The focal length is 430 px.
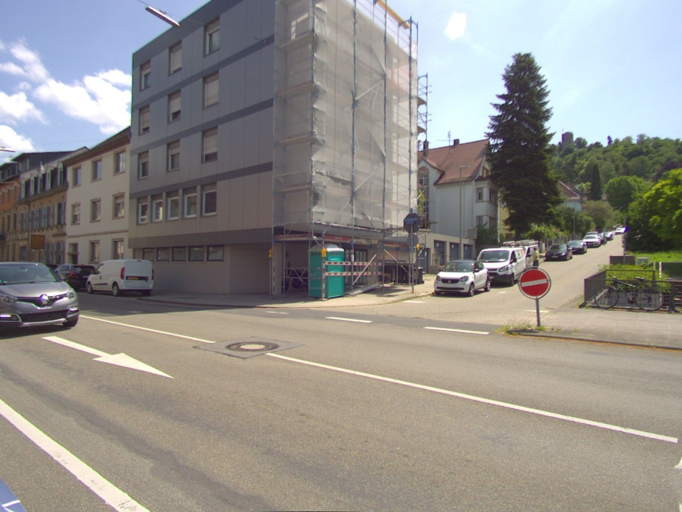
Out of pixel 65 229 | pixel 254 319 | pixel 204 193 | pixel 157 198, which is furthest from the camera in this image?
pixel 65 229

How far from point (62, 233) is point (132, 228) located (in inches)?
550

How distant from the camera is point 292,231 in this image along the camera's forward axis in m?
19.0

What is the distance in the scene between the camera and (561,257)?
3895cm

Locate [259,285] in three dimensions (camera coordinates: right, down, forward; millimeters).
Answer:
(-4057, 1430, 20971)

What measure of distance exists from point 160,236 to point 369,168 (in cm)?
1258

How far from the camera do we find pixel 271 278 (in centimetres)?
1773

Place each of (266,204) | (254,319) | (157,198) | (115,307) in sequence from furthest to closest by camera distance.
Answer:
1. (157,198)
2. (266,204)
3. (115,307)
4. (254,319)

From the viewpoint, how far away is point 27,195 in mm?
41841

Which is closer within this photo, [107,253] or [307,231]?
[307,231]

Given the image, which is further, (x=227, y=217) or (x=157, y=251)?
(x=157, y=251)

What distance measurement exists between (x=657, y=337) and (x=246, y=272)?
53.8 feet

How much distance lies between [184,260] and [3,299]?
47.3 ft

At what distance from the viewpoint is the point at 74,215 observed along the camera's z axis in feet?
110

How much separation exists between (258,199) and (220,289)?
5.30 m

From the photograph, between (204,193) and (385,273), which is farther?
(385,273)

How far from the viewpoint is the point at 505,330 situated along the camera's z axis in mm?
9659

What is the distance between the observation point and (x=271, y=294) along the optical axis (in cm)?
2032

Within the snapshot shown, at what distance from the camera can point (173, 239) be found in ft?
75.9

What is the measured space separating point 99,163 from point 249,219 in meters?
19.0

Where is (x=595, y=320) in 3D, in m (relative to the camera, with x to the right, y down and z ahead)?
(6.23, 1.54, 10.87)

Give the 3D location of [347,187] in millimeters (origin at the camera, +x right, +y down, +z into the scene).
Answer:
(283, -2885, 18603)

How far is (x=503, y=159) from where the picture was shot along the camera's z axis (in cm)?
4801
